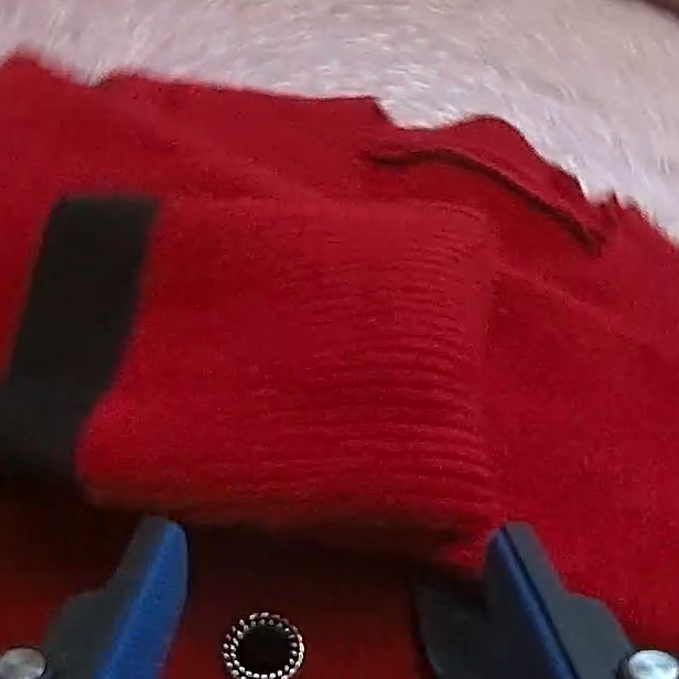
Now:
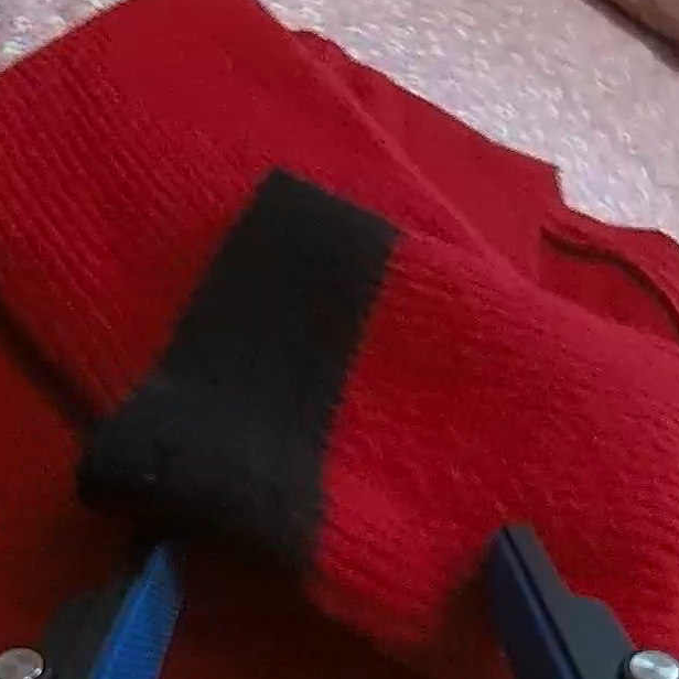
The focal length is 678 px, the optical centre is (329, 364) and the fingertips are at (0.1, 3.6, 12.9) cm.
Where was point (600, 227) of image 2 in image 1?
[422, 133]
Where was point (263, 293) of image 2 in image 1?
[61, 289]
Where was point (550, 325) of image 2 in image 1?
[299, 227]
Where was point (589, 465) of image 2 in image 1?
[342, 324]
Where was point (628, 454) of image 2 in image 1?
[376, 302]
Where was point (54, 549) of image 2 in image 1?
out of view
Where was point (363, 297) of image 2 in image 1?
[136, 266]
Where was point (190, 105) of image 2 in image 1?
[9, 172]
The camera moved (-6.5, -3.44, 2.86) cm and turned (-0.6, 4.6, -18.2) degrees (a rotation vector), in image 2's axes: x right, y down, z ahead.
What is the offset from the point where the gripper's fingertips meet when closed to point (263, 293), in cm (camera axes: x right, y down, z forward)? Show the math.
In image 1: (61, 289)
Lens distortion: too large to triangulate
Depth ≈ 15.0 cm
Right of the camera = (x − centre x) × depth ÷ focal length = (263 − 329) × 15.0 ÷ 678 = -1.5 cm
Down from the camera = (y − centre y) × depth ÷ focal length = (293 − 364) × 15.0 ÷ 678 = -1.6 cm
From the fingertips = (right, down, depth) − fingertips = (-1.5, -1.6, 15.0) − (0.1, 3.6, 12.9) = (-1.6, -5.2, 2.1) cm
Is that point where the fingertips would close? no
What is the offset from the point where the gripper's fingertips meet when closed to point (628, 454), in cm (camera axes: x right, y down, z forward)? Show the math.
In image 1: (376, 302)
Lens distortion: too large to triangulate
Depth ≈ 14.0 cm
Right of the camera ≈ 6.7 cm
Down from the camera ≈ 2.0 cm
From the fingertips = (right, down, depth) − fingertips = (6.7, 2.0, 14.0) − (0.1, 3.6, 12.9) = (6.6, -1.6, 1.1) cm
Is that point where the fingertips would close? no
